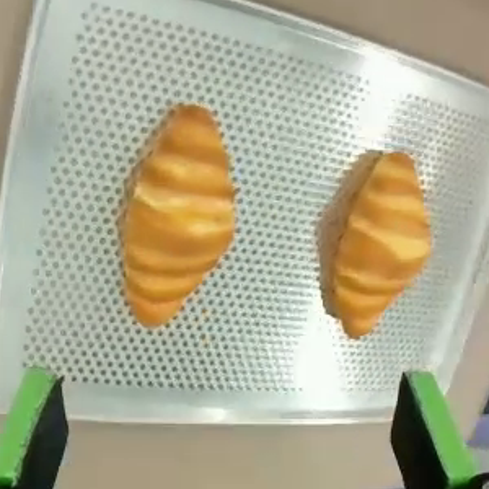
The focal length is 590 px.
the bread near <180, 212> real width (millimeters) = 69
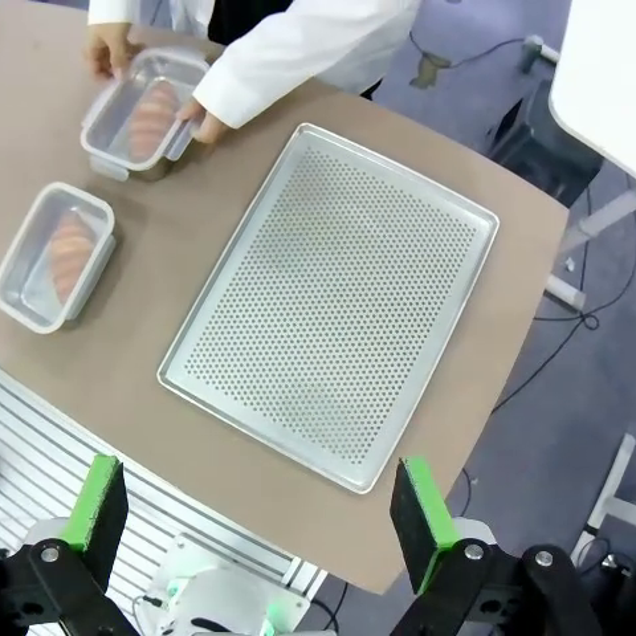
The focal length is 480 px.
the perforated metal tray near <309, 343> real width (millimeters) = 310
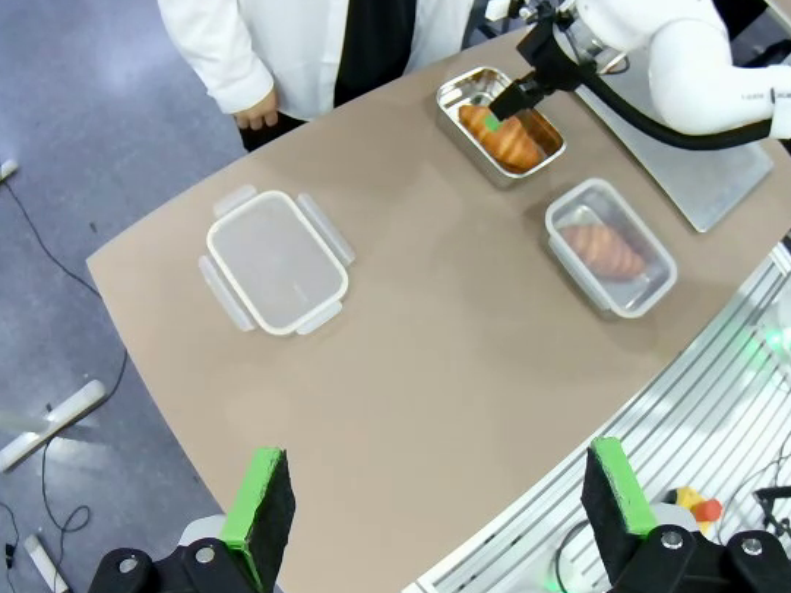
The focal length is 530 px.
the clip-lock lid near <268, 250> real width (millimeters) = 134
